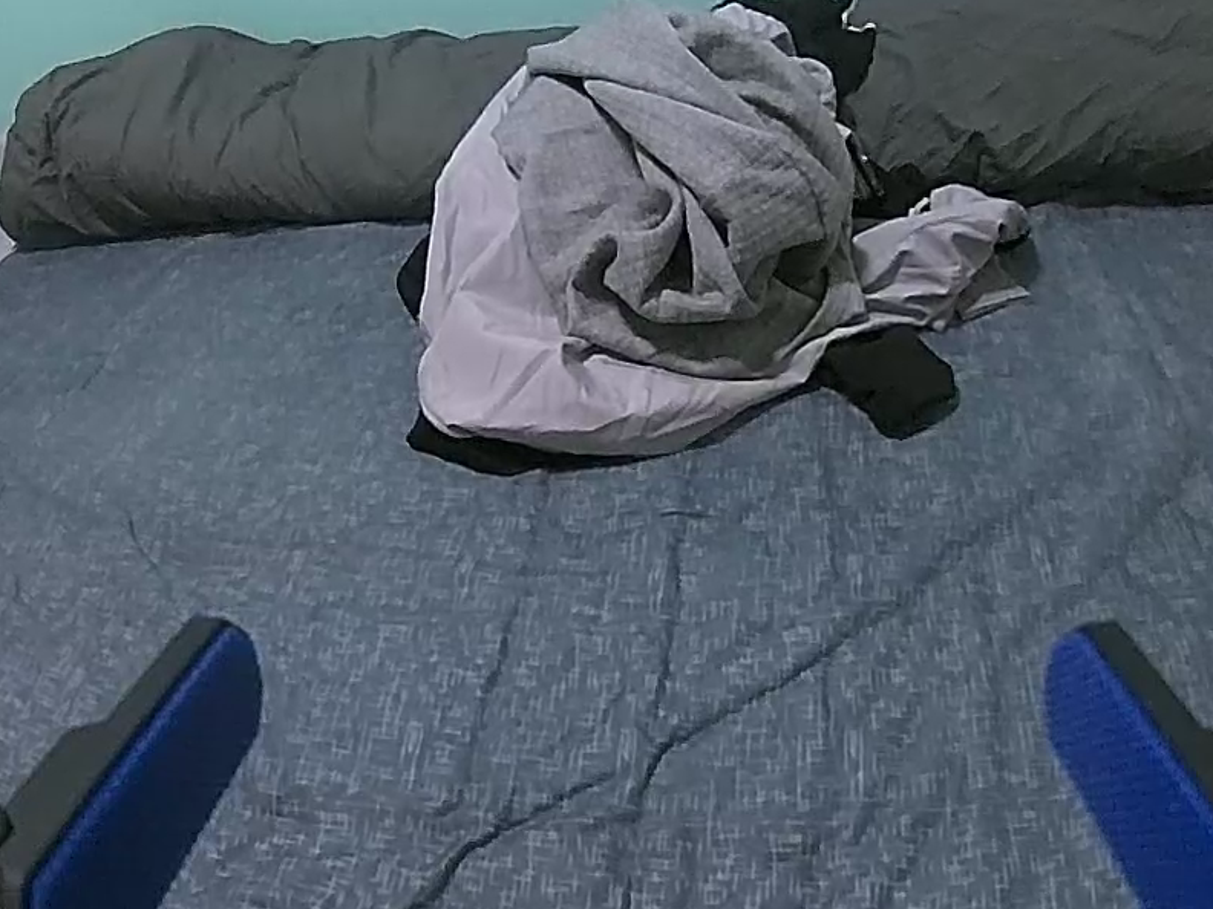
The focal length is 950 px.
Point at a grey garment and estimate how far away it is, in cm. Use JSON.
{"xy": [677, 161], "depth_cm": 73.4}
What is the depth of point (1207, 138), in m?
0.917
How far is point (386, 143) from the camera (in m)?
1.097
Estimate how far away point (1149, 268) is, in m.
0.890
